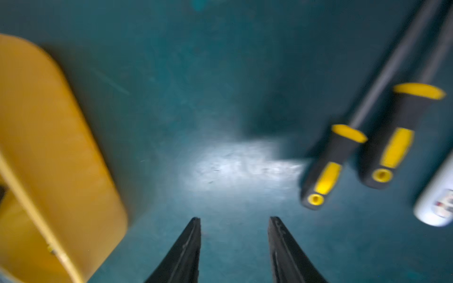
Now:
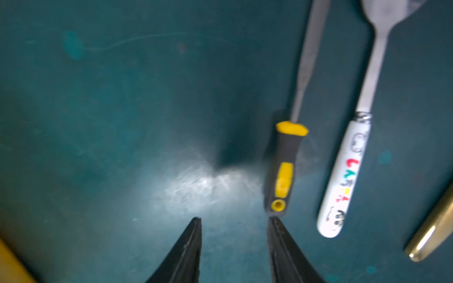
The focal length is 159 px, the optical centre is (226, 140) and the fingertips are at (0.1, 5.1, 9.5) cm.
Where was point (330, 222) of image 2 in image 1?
[440, 207]
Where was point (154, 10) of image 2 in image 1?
out of view
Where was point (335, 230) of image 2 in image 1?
[444, 218]
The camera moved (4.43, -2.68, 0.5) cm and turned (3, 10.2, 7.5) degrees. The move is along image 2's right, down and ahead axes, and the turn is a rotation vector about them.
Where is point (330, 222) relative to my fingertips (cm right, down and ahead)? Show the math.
Same point in image 1: (440, 207)
Lens distortion: small
Corrected for the turn = (440, 207) rotated by (-3, -10.2, -7.5) degrees = (384, 181)
Disparity in x = 384 - 330 = 54 px
Pixels from centre = 384 - 226 = 158 px
Depth = (focal length · move right - pixels from centre · move ahead) / disparity = (159 · 4.43 - 158 · 0.5) / 54 = (704.37 - 79) / 54 = 625.37 / 54 = 11.6 cm
Right of the camera ≈ 7.6 cm
Down from the camera ≈ 5.6 cm
Offset = (right, down, depth) - fingertips = (7.6, 5.6, 11.6) - (0.1, 5.1, 9.5) = (7.5, 0.5, 2.1) cm
If I closed now, would that point be between the fingertips? no
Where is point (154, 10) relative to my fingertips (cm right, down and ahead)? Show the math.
Same point in image 1: out of view, so can't triangulate
Depth ≈ 9.2 cm
Right of the camera ≈ -4.2 cm
Down from the camera ≈ -7.1 cm
Offset = (right, down, depth) - fingertips = (-4.2, -7.1, 9.2) - (0.1, 5.1, 9.5) = (-4.3, -12.2, -0.3) cm
If I closed now, would that point be between the fingertips? no
